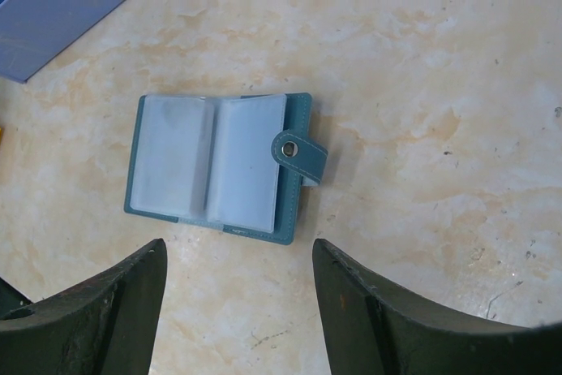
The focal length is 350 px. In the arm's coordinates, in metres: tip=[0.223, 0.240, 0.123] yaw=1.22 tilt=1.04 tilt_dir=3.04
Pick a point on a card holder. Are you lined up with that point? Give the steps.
Card holder: pixel (226, 156)
Where the gripper would land if lowered vertically: (296, 243)
Gap right in the picture ≈ -0.052 m
Gap up in the picture ≈ 0.064 m
Picture right, in the arm's axes = (cos(yaw), sin(yaw)) = (cos(1.22), sin(1.22)) = (0.344, 0.939)
Picture up, in the arm's axes = (-sin(yaw), cos(yaw)) = (-0.939, 0.344)
Move = gap right * picture right + gap up * picture up = -0.052 * (0.344, 0.939) + 0.064 * (-0.939, 0.344) = (-0.078, -0.027) m
Goal = tip + move = (0.223, 0.240) + (-0.078, -0.027) = (0.145, 0.213) m
Distance to move = sqrt((-0.078)^2 + (-0.027)^2) = 0.083 m
Lined up (within 0.02 m)? 0.083 >= 0.02, so no
